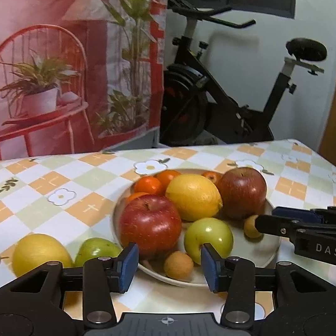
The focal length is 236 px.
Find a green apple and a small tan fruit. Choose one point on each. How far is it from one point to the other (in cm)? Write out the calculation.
Green apple: pixel (208, 236), depth ≈ 20.8 cm
Small tan fruit: pixel (178, 265), depth ≈ 20.0 cm
Difference in the image plane ≈ 3.6 cm
Depth difference = 20.8 − 20.0 = 0.8 cm
Straight-line distance = √(difference in the image plane² + depth difference²) = √(3.6² + 0.8²) = 3.7 cm
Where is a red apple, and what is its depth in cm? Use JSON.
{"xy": [150, 224], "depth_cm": 20.3}
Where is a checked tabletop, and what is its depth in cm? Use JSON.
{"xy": [16, 200], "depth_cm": 30.5}
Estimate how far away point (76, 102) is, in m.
0.84
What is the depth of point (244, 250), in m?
0.25
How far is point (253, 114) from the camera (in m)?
1.11
